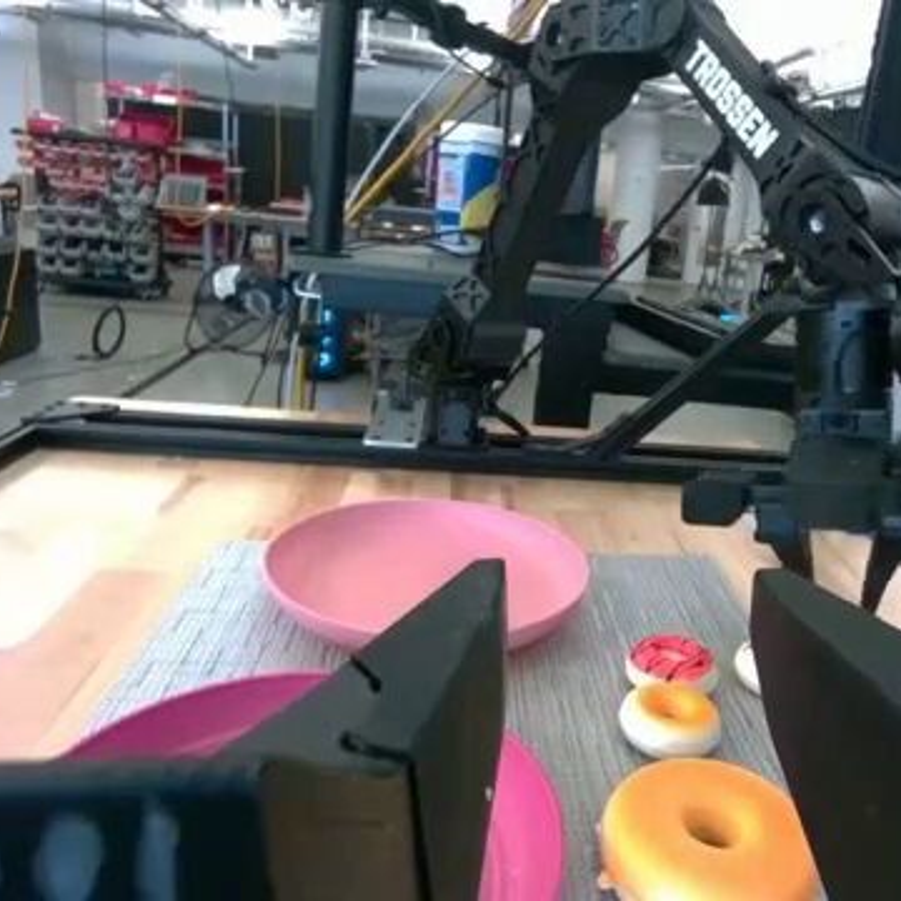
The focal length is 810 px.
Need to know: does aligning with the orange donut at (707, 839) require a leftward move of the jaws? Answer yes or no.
No
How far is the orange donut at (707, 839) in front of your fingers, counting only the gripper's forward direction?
About 142 millimetres along the axis.
